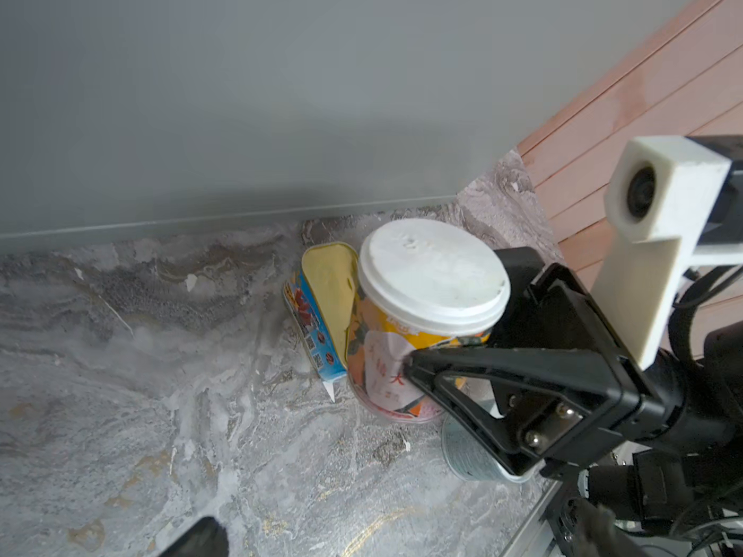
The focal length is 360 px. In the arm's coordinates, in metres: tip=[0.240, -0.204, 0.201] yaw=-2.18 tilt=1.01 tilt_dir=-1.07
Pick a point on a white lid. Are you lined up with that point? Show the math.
White lid: at (433, 274)
Where the gripper would land if lowered vertically: (226, 508)
Gap right in the image ~ 0.024 m
Gap up in the image ~ 0.084 m
Image right, in the arm's axes = (cos(yaw), sin(yaw)) = (cos(-2.18), sin(-2.18)) = (-0.572, -0.820)
Image up, in the arm's axes = (-sin(yaw), cos(yaw)) = (0.820, -0.572)
Move = gap right * image right + gap up * image up = 0.024 * (-0.572, -0.820) + 0.084 * (0.820, -0.572) = (0.055, -0.068) m
Target = tip + move = (0.240, -0.204) + (0.055, -0.068) = (0.295, -0.272) m
Distance to move = sqrt(0.055**2 + (-0.068)**2) = 0.087 m
Lined up (within 0.02 m)? 0.087 >= 0.02, so no
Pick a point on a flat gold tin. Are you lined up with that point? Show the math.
Flat gold tin: at (330, 286)
Where the gripper would land if lowered vertically: (226, 508)
Gap right in the image ~ 0.041 m
Gap up in the image ~ 0.147 m
Image right, in the arm's axes = (cos(yaw), sin(yaw)) = (cos(-2.18), sin(-2.18)) = (-0.572, -0.820)
Image up, in the arm's axes = (-sin(yaw), cos(yaw)) = (0.820, -0.572)
Move = gap right * image right + gap up * image up = 0.041 * (-0.572, -0.820) + 0.147 * (0.820, -0.572) = (0.097, -0.118) m
Target = tip + move = (0.240, -0.204) + (0.097, -0.118) = (0.337, -0.322) m
Distance to move = sqrt(0.097**2 + (-0.118)**2) = 0.153 m
Lined up (within 0.02 m)? 0.153 >= 0.02, so no
